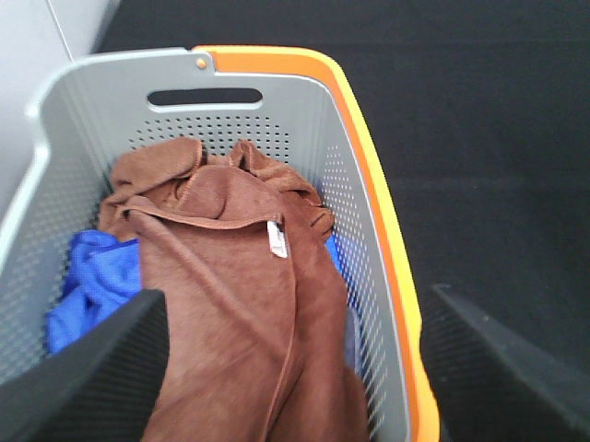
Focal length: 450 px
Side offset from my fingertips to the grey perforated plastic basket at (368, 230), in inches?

right by 2.3 inches

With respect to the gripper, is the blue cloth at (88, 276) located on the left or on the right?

left

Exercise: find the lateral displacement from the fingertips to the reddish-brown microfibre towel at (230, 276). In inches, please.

left by 2.0 inches

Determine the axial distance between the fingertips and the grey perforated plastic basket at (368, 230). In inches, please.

8.0 inches

